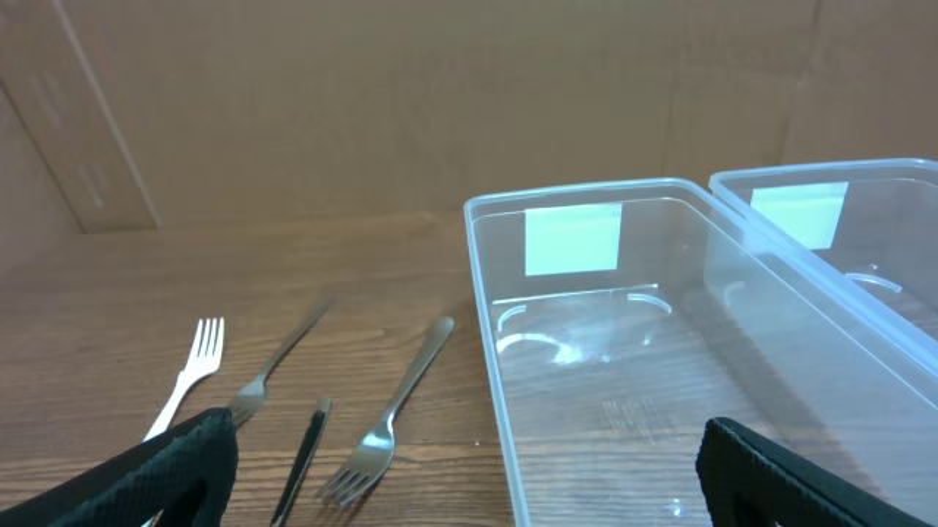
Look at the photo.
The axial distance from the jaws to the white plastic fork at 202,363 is 0.235 m.
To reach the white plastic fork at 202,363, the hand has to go left.
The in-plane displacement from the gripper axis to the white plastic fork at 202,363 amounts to 0.216 m to the left and 0.168 m down.
